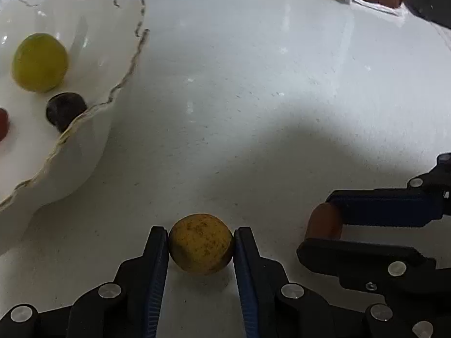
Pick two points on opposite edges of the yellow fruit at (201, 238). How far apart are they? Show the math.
True span ≈ 2.5 cm
Edges: (201, 213), (201, 274)
Apparent span = 274 − 213 = 61 px
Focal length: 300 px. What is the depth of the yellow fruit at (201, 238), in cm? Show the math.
Depth = focal length × true span ÷ apparent span = 300 × 2.5 ÷ 61 = 12.3 cm
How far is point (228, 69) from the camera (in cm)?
23.9
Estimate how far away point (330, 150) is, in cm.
17.8
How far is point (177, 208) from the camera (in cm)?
15.8
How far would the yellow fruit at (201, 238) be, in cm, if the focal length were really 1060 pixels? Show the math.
Depth = focal length × true span ÷ apparent span = 1060 × 2.5 ÷ 61 = 43.4 cm
